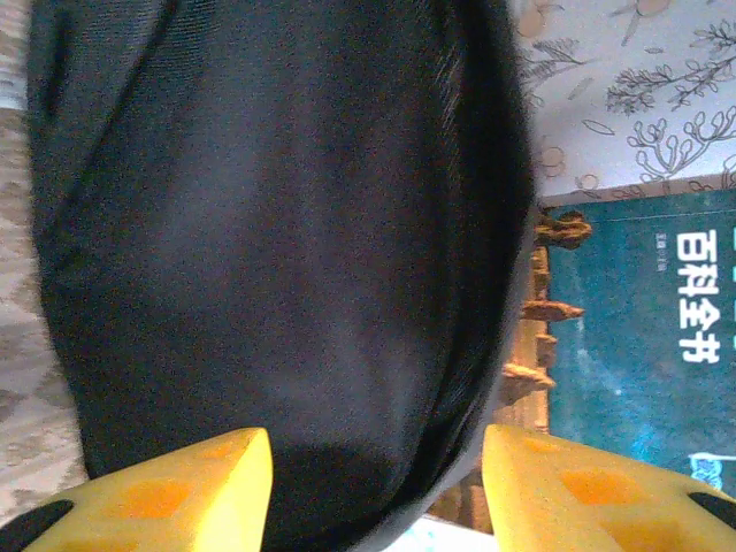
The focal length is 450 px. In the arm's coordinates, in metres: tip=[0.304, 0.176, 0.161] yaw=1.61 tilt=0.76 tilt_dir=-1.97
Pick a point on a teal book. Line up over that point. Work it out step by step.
Teal book: pixel (644, 334)
Where the gripper would land: (577, 318)
Gap right in the picture ≈ 0.026 m
Gap up in the picture ≈ -0.003 m
Picture right, in the arm's axes = (cos(yaw), sin(yaw)) = (cos(1.61), sin(1.61)) = (-0.039, 0.999)
Picture up, in the arm's axes = (-sin(yaw), cos(yaw)) = (-0.999, -0.039)
Move = gap right × picture right + gap up × picture up = 0.026 × (-0.039, 0.999) + (-0.003) × (-0.999, -0.039) = (0.002, 0.026) m
Goal = tip + move = (0.304, 0.176) + (0.002, 0.026) = (0.306, 0.202) m
Length of the move = √(0.002² + 0.026²) = 0.026 m
Already lined up (within 0.02 m)? 0.026 ≥ 0.02, so no
